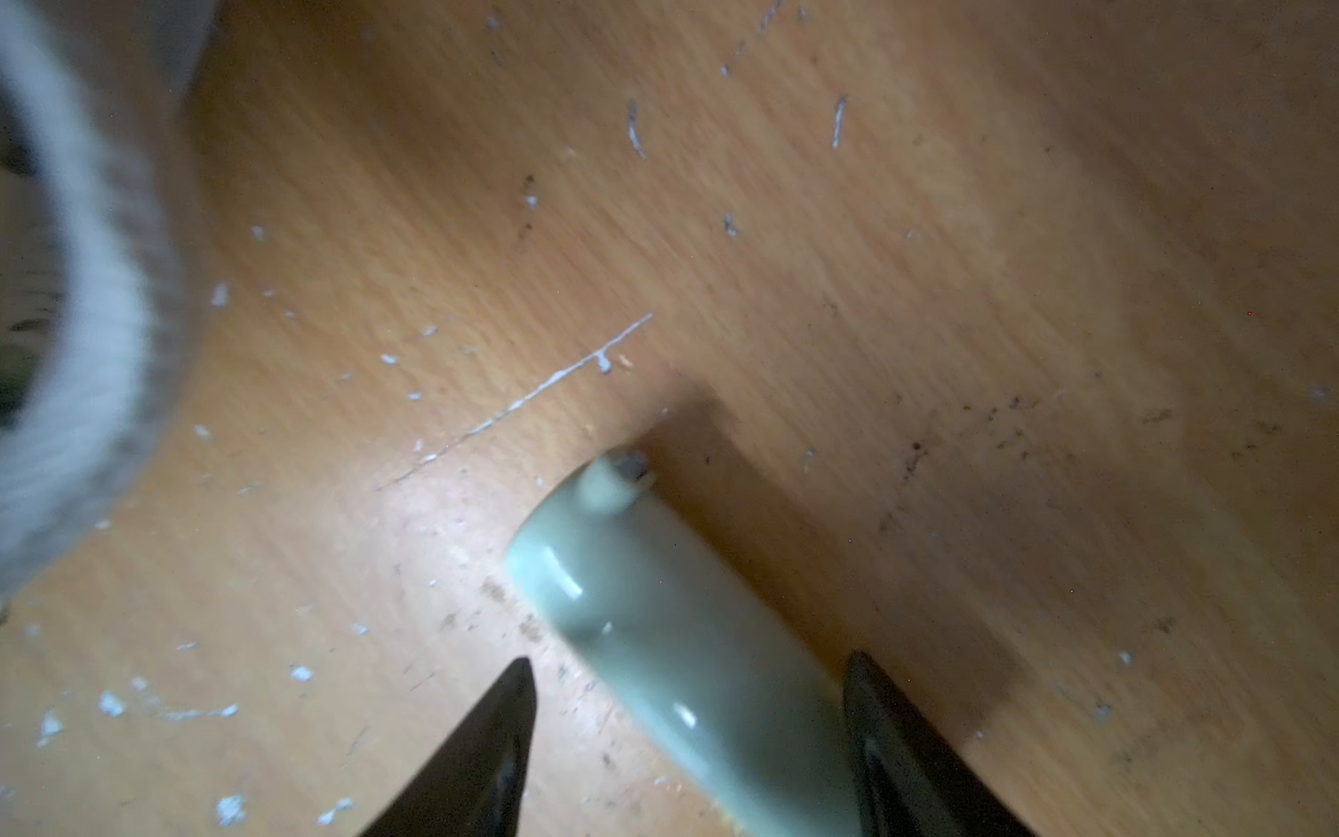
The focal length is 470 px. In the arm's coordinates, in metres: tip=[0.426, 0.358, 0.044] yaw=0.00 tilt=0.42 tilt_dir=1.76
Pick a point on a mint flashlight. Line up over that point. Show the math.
Mint flashlight: at (653, 615)
Where the gripper would land: (682, 611)
Error right in the image ≈ -0.004 m
Error up in the image ≈ 0.013 m
Image right, in the arm's axes = (cos(yaw), sin(yaw)) = (cos(0.00), sin(0.00)) = (1.000, 0.000)
Image up, in the arm's axes = (-sin(yaw), cos(yaw)) = (0.000, 1.000)
Move = error right × image right + error up × image up = -0.004 × (1.000, 0.000) + 0.013 × (0.000, 1.000) = (-0.004, 0.013) m
Goal = tip + move = (0.426, 0.358) + (-0.004, 0.013) = (0.422, 0.371) m
Distance to move = √((-0.004)² + 0.013²) = 0.014 m
Lined up before moving (within 0.02 m)? 0.014 < 0.02, so yes
